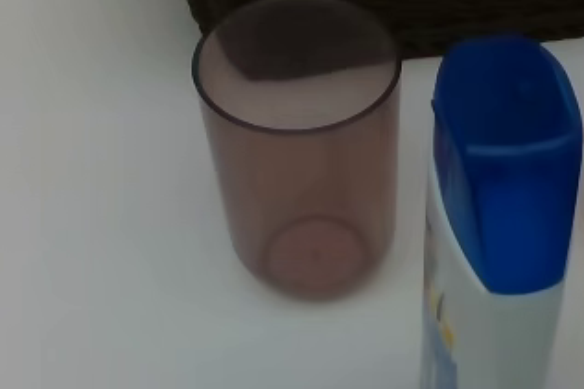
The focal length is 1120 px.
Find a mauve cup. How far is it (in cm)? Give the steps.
Location: (295, 74)
Endpoints: (210, 146), (397, 146)
Apparent size = 397 - 210 = 187 px
Real size: about 6.4 cm
Distance from the camera = focal length * real size / apparent size = 1120 * 6.4 / 187 = 38.3 cm
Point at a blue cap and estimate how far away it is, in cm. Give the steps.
Location: (509, 135)
Endpoints: (508, 37), (508, 294)
Apparent size = 294 - 37 = 257 px
Real size: about 6.3 cm
Distance from the camera = focal length * real size / apparent size = 1120 * 6.3 / 257 = 27.5 cm
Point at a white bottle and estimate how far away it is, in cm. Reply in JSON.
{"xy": [505, 172], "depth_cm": 25.5}
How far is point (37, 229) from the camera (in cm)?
46.0
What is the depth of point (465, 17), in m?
0.505
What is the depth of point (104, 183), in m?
0.474
